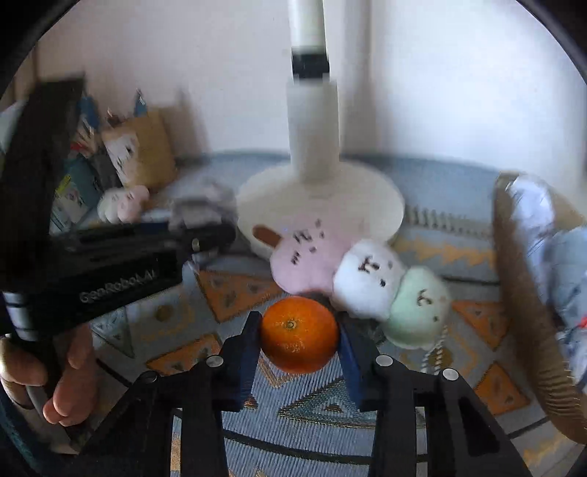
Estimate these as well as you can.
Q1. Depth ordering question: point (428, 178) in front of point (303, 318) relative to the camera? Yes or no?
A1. no

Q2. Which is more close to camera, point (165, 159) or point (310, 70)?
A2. Point (310, 70) sits closer.

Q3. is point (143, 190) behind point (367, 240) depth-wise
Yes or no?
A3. yes

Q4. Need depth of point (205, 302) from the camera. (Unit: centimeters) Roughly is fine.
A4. Roughly 15 centimeters from the viewpoint.

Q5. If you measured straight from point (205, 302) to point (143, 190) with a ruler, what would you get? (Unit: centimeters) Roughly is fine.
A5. ~19 centimeters

